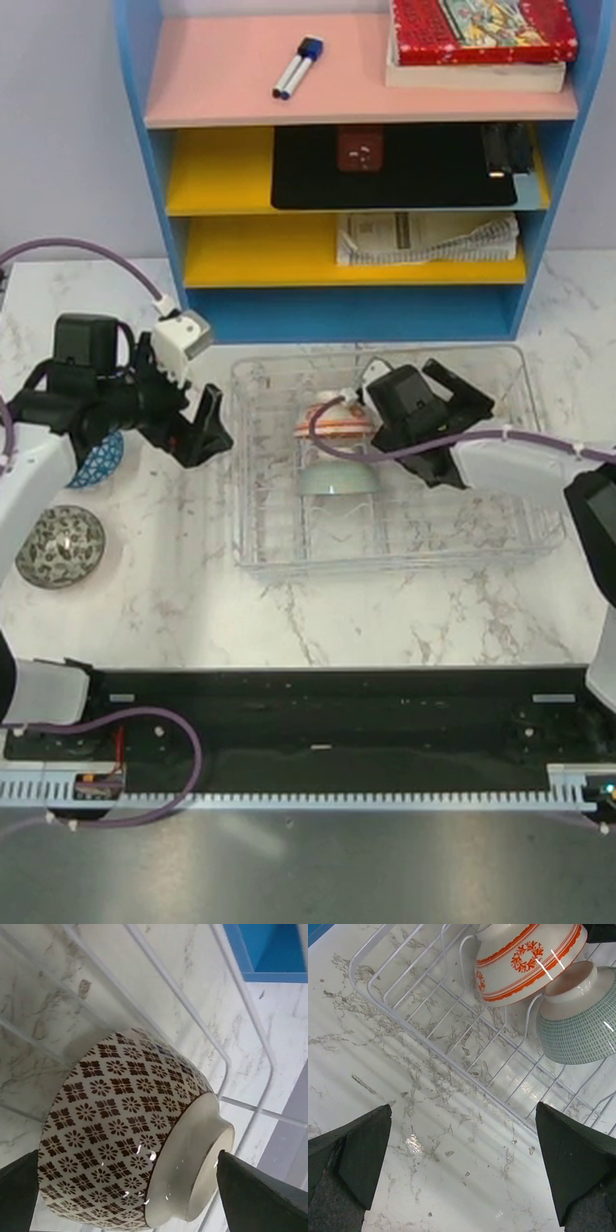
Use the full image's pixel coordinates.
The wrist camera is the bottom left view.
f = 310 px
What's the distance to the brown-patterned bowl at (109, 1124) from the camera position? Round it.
0.12 m

